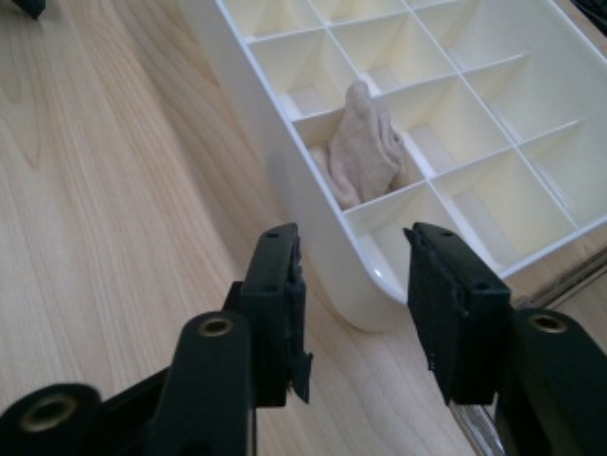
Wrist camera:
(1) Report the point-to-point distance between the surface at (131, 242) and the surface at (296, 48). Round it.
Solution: Around 15 cm, point to point.
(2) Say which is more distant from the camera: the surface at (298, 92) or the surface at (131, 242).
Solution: Looks like the surface at (298, 92).
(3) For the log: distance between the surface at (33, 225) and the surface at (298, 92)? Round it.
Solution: They're about 18 cm apart.
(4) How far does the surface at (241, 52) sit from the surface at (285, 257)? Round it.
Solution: Approximately 14 cm.
